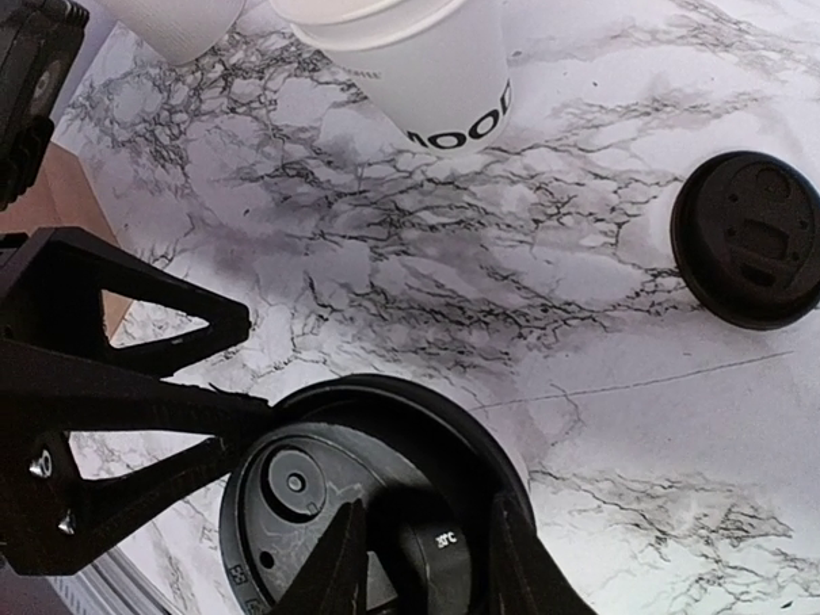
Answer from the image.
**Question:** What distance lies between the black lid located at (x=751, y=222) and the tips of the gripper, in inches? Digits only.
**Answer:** 7.3

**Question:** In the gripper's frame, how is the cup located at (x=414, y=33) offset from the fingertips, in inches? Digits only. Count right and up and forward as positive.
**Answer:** -0.1, 4.0, 4.2

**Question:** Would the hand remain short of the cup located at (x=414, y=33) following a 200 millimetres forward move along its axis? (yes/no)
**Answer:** no

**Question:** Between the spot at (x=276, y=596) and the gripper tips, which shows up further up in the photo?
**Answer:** the gripper tips

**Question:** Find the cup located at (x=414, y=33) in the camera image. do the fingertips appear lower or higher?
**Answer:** lower

